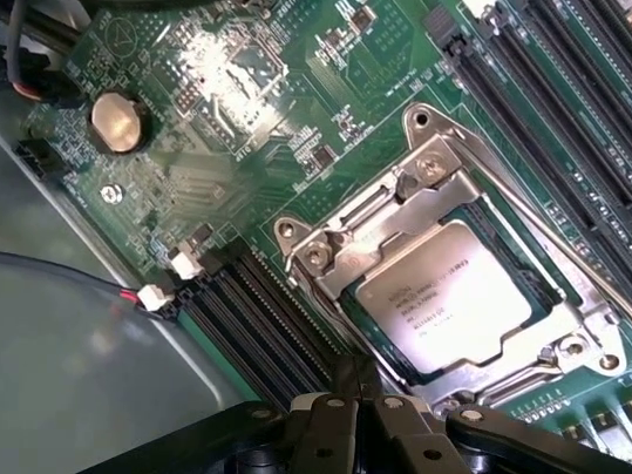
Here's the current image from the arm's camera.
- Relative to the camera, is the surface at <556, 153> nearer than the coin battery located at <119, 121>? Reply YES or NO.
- YES
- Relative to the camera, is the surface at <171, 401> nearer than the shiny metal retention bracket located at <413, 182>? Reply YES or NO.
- NO
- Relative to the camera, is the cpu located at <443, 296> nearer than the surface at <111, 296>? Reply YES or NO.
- YES
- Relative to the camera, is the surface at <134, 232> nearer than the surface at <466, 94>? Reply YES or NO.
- NO
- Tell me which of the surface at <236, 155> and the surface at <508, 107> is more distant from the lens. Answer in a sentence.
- Between the surface at <236, 155> and the surface at <508, 107>, the more distant from the lens is the surface at <236, 155>.
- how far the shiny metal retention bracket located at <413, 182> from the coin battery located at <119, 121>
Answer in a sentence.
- The direct distance between the shiny metal retention bracket located at <413, 182> and the coin battery located at <119, 121> works out to 10.2 cm.
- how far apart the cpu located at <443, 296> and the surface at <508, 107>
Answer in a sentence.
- Taking depth into account, the cpu located at <443, 296> and the surface at <508, 107> are 5.8 cm apart.
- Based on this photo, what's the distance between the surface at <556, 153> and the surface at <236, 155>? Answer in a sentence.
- The 3D distance between the surface at <556, 153> and the surface at <236, 155> comes to 9.8 cm.
